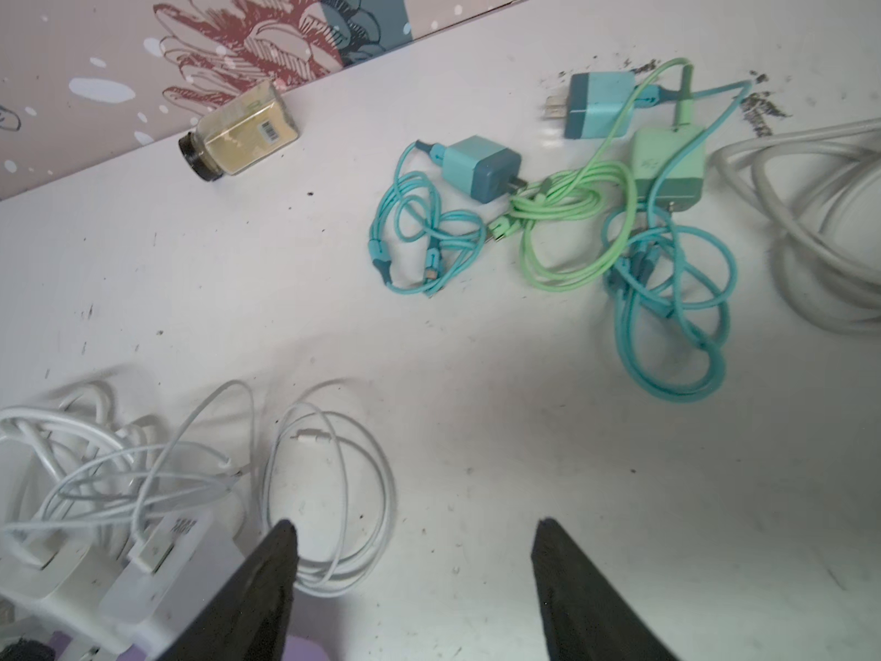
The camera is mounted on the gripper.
- The chargers at column 164, row 571: still ahead of the fingertips after they advance 0.08 meters in the direction they face?
- nope
- Tell me how much farther the gripper must advance to line up with the green charger at column 668, row 166.
- about 0.18 meters
- Work out how much the end effector should move sideways and vertically to point at the green charger at column 668, row 166.
- right 0.16 meters, up 0.07 meters
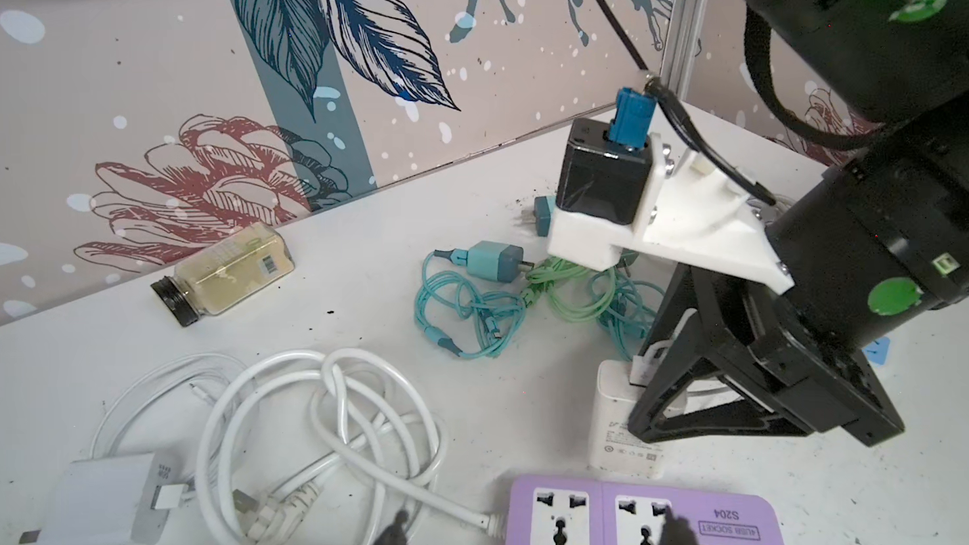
- The plug at column 625, row 429: still ahead of the fingertips after they advance 0.09 meters in the direction they face?
- yep
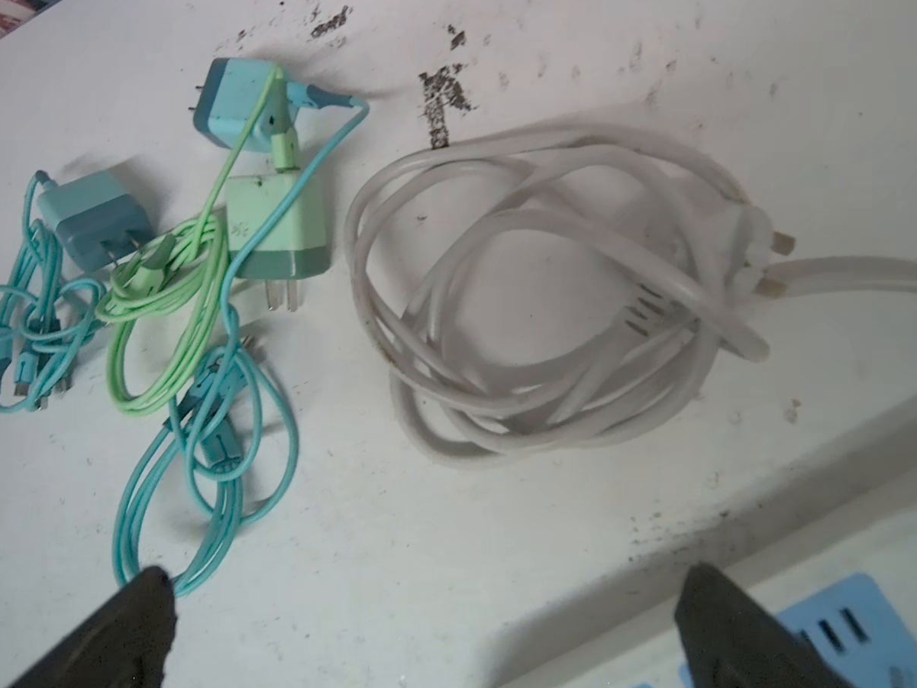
- The teal-blue charger plug at column 230, row 97: still ahead of the fingertips after they advance 0.37 meters in the direction they face?
- nope
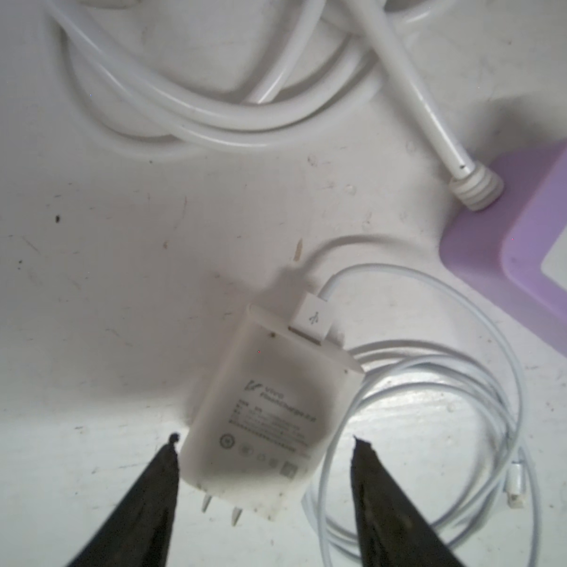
- The white charger plug at column 271, row 408: still ahead of the fingertips after they advance 0.033 meters in the direction they face?
- nope
